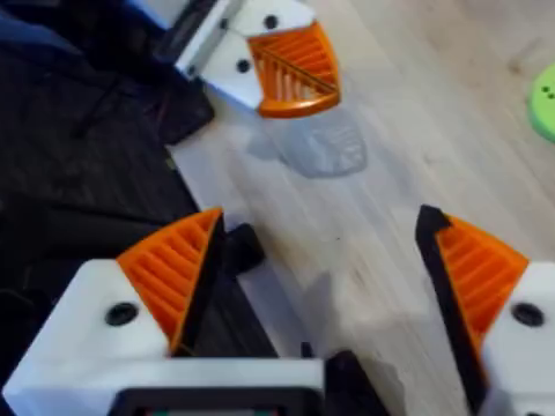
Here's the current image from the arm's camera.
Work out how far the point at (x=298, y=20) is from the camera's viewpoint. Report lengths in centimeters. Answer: 29.3 cm.
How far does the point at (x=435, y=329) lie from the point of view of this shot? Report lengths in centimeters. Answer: 40.5 cm.
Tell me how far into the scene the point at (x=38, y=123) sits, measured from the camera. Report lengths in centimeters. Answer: 162.2 cm.
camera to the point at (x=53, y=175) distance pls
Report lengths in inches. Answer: 61.7 in.
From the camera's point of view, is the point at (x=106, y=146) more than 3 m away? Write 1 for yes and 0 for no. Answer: 0
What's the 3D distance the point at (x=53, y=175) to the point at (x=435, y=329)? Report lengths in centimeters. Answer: 151.4 cm.
